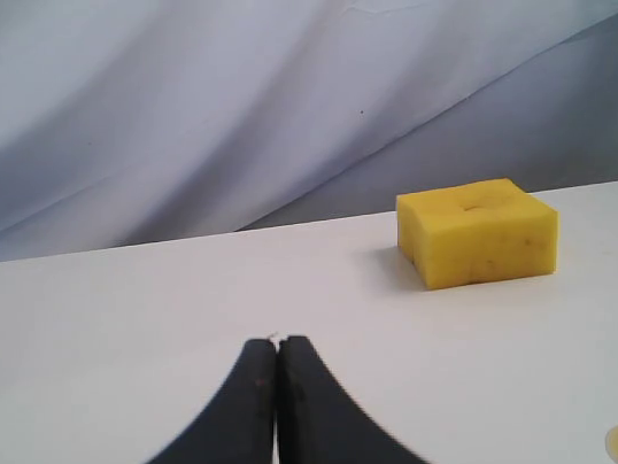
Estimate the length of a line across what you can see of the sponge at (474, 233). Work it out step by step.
Physical size ≈ 13.9 cm
Edge pixels: (399, 243), (557, 222)
Size in the image = √((557 − 399)² + (243 − 222)²) = 159 px
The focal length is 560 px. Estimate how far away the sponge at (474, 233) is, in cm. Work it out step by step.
Distance from the camera = focal length × physical size ÷ size in the image = 560 × 13.9 ÷ 159 = 49.0 cm
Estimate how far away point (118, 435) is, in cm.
38.0
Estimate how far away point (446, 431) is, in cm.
34.7
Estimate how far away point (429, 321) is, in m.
0.446
